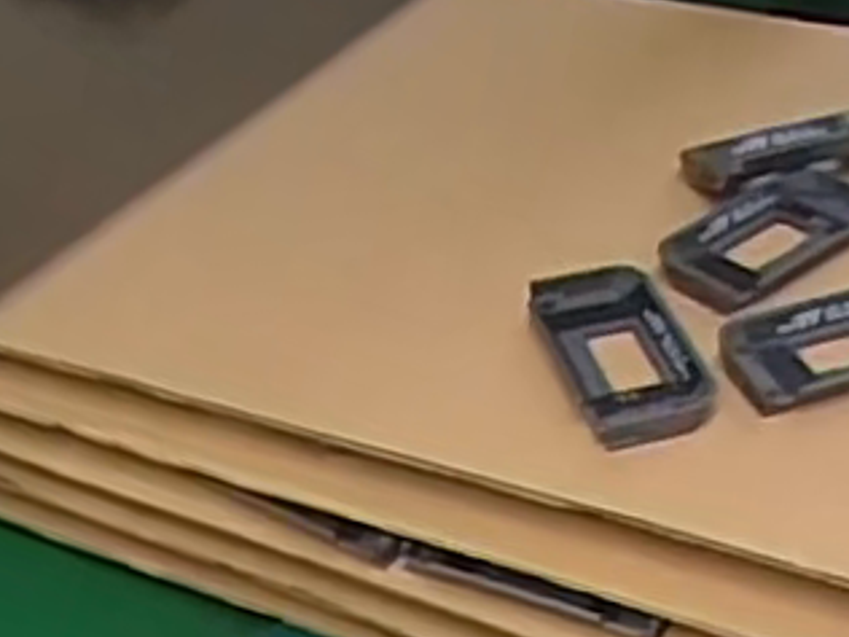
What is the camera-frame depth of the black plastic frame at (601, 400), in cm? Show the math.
Opposite edges: (578, 271), (667, 439)
Physical size across the line of sight ~ 5.6 cm
Size in the image = sqrt((667 - 578)**2 + (439 - 271)**2) = 190 px
Focal length ~ 1610 px
Depth = focal length * physical size / size in the image = 1610 * 5.6 / 190 = 47.5 cm
